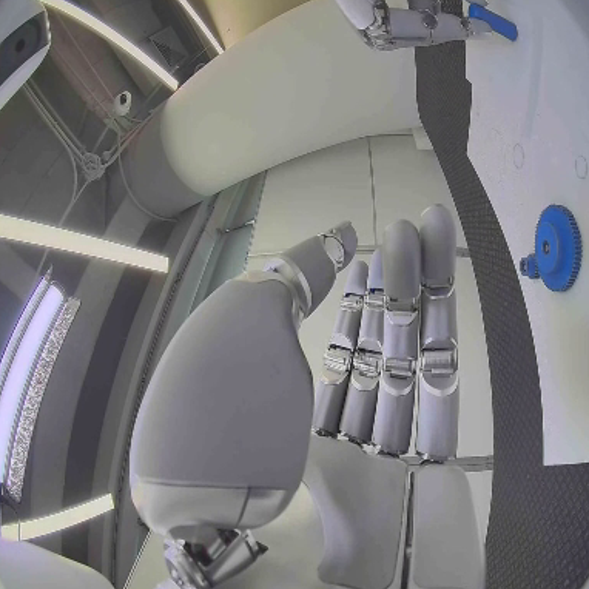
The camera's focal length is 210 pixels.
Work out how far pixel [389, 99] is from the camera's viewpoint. 91.9 cm.
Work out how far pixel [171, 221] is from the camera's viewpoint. 210.5 cm.
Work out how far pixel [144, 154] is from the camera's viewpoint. 128.9 cm.
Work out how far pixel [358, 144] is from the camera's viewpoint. 147.2 cm.
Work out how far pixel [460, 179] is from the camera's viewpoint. 32.1 cm.
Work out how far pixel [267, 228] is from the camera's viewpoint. 149.8 cm.
